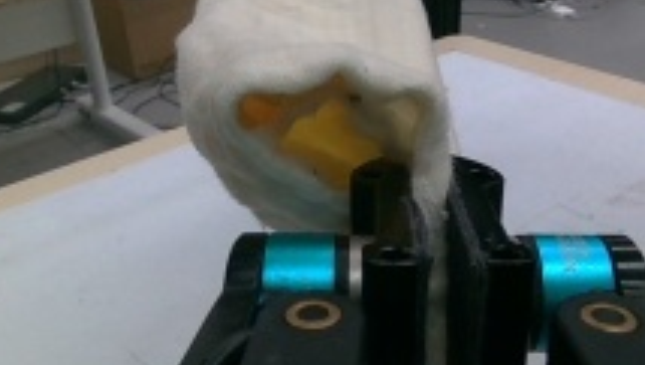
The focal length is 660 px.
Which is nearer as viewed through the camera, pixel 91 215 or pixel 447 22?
pixel 91 215

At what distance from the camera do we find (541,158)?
1.637 ft

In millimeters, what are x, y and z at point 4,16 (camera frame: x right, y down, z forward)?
(-865, -453, 1824)

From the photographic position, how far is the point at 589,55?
98.71 inches

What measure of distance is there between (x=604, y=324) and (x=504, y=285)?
0.013 metres

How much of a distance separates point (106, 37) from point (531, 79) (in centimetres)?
217.5

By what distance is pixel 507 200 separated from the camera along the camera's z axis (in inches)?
17.62

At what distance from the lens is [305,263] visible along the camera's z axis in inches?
3.29

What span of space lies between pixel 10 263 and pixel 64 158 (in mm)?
1680

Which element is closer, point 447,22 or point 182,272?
point 182,272

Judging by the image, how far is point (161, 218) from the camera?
451 millimetres

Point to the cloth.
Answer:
[314,46]

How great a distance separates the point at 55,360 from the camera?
13.42 inches

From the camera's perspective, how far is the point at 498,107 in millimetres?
584

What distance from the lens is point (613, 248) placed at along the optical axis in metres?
0.082

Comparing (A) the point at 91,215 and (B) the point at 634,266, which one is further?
(A) the point at 91,215

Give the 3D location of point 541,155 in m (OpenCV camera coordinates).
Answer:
(0.171, -0.021, 0.502)

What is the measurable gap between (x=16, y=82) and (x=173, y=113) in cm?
63.2
